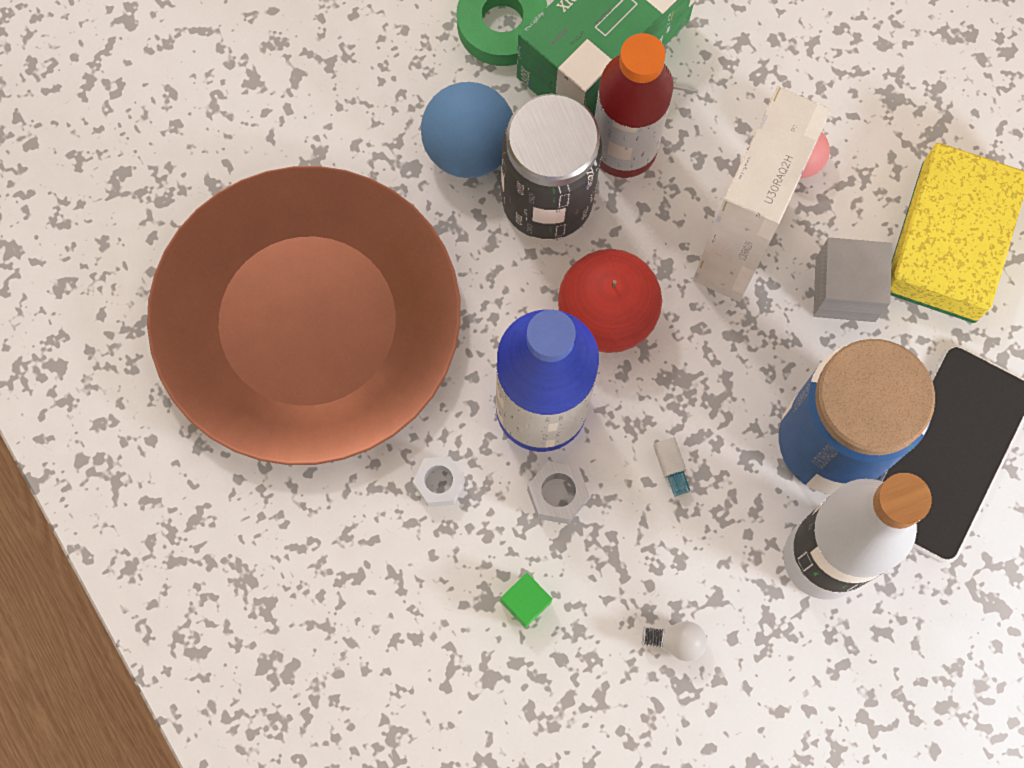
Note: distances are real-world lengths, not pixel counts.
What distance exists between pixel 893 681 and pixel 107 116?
2.345 ft

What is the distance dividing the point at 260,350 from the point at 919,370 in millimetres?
469

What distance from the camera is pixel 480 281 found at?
120.8cm

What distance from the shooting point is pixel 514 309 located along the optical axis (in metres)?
1.20

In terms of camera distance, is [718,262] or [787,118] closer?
[787,118]

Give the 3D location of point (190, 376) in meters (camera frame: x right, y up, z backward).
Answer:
(-0.232, 0.005, -1.170)

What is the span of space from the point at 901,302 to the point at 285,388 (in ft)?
1.51

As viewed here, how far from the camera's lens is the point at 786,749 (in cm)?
112.5

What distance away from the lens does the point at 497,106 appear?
1.18 metres

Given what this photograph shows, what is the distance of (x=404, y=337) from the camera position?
1.19m

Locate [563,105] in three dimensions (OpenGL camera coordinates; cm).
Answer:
(3.5, 19.1, -111.5)

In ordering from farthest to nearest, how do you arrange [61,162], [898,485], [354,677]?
[61,162] → [354,677] → [898,485]

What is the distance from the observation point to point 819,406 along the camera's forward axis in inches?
41.29

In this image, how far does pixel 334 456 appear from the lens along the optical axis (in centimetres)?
114.9

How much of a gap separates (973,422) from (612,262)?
289mm

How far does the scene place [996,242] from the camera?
3.874 feet

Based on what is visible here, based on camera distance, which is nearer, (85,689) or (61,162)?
(61,162)
